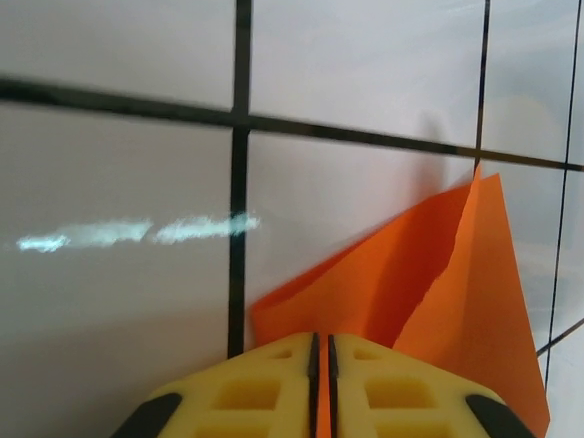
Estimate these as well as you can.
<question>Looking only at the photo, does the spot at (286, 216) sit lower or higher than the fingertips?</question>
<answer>In the photo, the spot at (286, 216) appears higher than the fingertips.</answer>
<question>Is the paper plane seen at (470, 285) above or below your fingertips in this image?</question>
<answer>The paper plane seen at (470, 285) appears above the fingertips in the image.</answer>
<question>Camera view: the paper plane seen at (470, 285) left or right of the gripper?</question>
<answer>The paper plane seen at (470, 285)? right.</answer>
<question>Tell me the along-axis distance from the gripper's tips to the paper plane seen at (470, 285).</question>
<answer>I'd say 0.051 meters.</answer>
